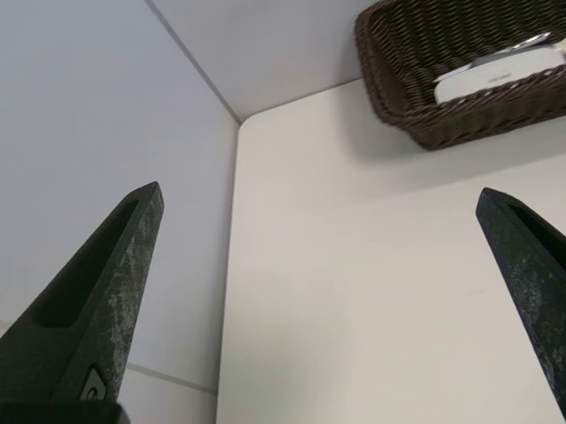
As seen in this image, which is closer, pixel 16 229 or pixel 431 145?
pixel 16 229

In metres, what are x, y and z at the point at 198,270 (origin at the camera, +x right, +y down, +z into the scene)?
(-0.097, 0.068, 0.489)

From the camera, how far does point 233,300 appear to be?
1.642 feet

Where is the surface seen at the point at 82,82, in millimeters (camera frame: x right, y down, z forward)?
(-182, -118, 385)

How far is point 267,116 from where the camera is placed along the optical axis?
0.647m

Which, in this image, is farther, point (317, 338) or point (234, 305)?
point (234, 305)

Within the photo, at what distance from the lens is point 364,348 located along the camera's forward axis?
406mm

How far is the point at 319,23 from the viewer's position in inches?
20.94

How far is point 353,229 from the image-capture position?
1.576 ft

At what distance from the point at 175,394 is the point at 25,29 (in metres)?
0.347

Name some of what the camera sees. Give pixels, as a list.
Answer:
- flat white rounded-rectangle case (493, 76)

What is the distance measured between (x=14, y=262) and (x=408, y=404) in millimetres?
331

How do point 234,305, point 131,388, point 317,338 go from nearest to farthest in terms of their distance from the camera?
point 131,388, point 317,338, point 234,305

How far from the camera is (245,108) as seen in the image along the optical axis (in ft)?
2.124

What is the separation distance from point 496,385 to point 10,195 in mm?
402

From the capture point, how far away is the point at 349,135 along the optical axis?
554 mm

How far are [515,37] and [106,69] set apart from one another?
1.532 ft

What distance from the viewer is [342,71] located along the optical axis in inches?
23.40
